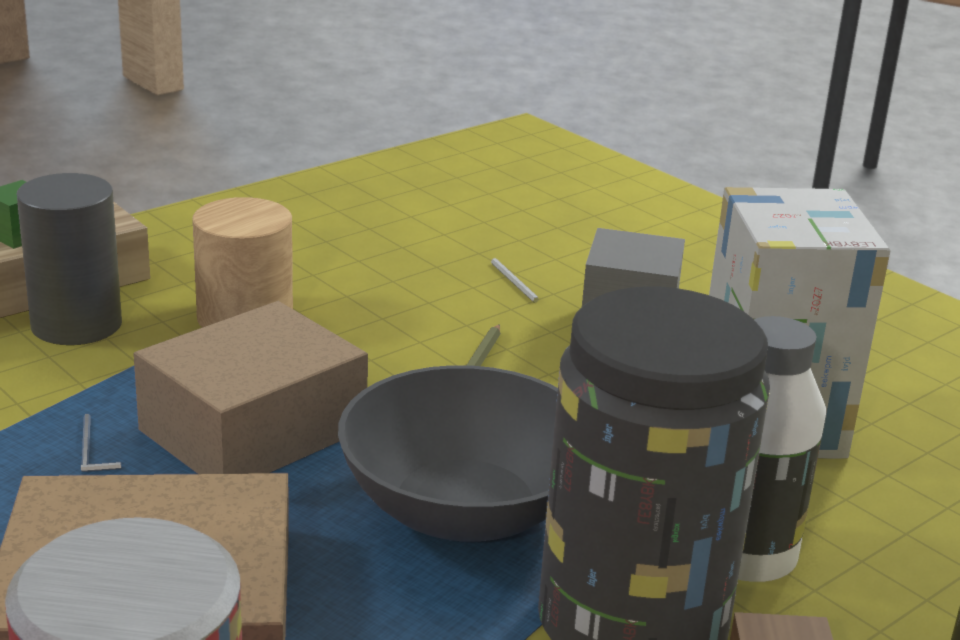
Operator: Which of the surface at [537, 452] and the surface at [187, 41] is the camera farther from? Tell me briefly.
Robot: Probably the surface at [187, 41].
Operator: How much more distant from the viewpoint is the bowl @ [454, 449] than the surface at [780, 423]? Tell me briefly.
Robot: Around 10.6 centimeters, I think.
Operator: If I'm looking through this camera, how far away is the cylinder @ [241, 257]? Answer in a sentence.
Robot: That's 81.5 centimeters.
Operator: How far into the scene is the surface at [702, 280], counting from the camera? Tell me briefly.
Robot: Close to 94.2 centimeters.
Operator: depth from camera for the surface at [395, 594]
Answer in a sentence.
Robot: I'd estimate 64.5 centimeters.
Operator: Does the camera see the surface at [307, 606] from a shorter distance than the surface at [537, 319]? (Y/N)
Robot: Y
